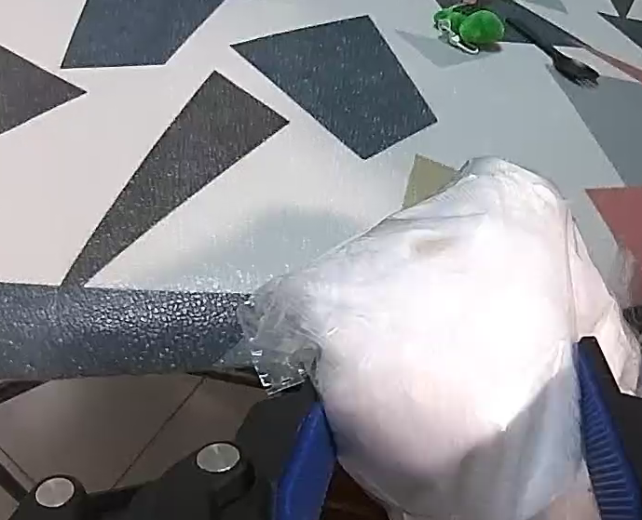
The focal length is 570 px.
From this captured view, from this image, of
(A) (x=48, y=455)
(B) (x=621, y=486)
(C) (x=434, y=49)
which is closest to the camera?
(B) (x=621, y=486)

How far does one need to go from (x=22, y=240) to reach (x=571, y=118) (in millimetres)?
301

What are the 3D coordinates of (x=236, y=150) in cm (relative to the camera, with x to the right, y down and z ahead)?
(-3.9, -4.9, 25.6)

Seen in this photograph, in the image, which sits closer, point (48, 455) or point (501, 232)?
point (501, 232)

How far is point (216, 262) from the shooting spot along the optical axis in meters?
0.212

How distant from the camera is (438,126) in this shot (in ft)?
0.949

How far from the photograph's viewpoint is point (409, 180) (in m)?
0.255

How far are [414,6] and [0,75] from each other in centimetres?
29.7

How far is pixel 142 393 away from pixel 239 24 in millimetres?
506

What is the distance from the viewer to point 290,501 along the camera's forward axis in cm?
7.9

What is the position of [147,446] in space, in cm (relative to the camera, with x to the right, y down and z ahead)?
(-21.8, 22.6, 65.1)

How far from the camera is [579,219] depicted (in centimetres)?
25.0

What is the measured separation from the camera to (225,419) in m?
0.689

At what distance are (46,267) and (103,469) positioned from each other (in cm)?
51.6

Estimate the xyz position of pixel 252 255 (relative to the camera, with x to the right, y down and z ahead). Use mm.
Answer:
(-26, -1, 217)

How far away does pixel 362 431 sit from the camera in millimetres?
113

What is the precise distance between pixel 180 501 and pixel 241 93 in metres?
0.245

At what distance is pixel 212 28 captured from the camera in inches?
13.22

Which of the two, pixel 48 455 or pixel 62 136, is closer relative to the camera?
pixel 62 136

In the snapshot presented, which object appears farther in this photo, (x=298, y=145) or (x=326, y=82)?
(x=326, y=82)

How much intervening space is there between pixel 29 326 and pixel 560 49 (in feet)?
1.282

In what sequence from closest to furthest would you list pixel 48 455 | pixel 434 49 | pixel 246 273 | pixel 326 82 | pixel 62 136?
pixel 246 273
pixel 62 136
pixel 326 82
pixel 434 49
pixel 48 455

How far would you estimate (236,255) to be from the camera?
21.6cm
